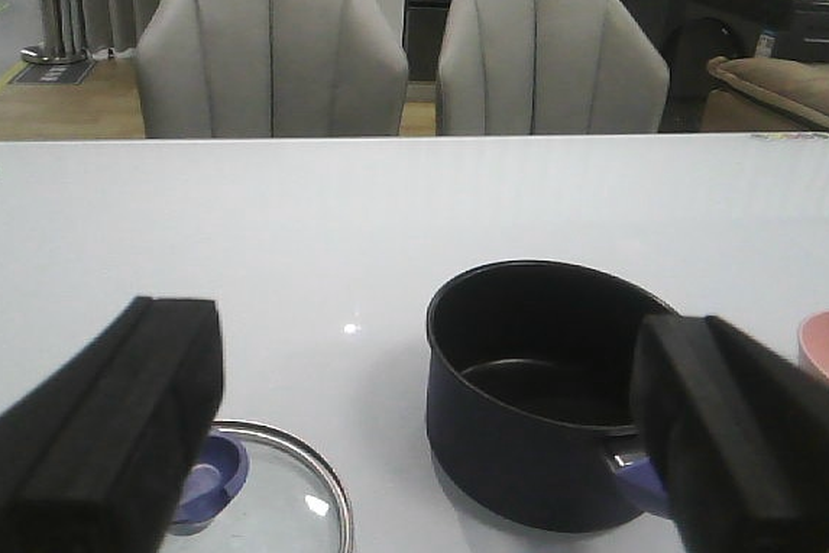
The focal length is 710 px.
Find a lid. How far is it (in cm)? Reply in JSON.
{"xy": [288, 517], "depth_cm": 40.3}
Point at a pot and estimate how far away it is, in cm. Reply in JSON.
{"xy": [533, 339], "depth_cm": 53.1}
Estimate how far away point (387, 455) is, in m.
0.450
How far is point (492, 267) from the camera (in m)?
0.503
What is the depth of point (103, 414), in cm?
7.7
